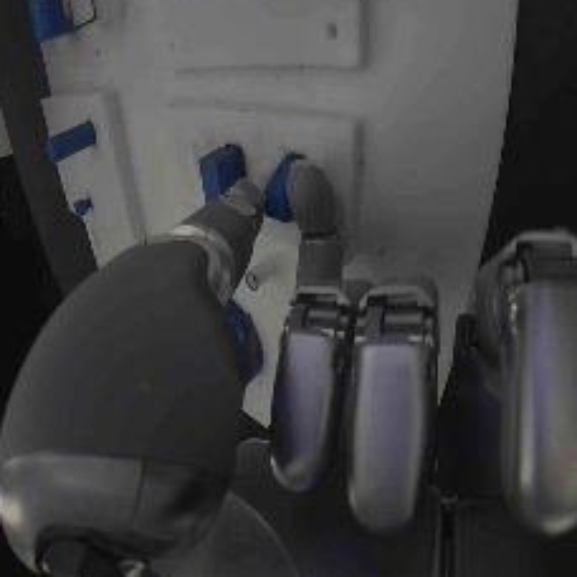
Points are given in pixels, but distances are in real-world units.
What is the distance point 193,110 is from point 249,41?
0.160 feet

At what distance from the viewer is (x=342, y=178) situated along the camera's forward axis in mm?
133

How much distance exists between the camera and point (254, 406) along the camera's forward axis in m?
0.276

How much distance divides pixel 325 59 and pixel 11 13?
1.550 feet

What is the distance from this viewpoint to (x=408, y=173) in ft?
0.412

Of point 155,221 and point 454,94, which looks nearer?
point 454,94

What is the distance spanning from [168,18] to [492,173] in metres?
0.158

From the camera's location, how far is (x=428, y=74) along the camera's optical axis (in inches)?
4.11

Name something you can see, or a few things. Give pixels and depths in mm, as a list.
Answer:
- small blue peg (282, 175): 135 mm

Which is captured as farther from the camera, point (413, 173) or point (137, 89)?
point (137, 89)

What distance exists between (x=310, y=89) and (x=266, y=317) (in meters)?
0.118

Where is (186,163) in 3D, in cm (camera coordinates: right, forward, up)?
(-5.8, 18.5, 5.7)

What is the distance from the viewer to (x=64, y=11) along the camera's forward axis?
0.635 feet

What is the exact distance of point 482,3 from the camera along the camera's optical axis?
3.29 inches

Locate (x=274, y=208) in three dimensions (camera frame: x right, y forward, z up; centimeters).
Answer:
(-0.5, 13.7, 2.5)

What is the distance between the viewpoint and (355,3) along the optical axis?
0.099 metres

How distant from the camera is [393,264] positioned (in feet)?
0.484
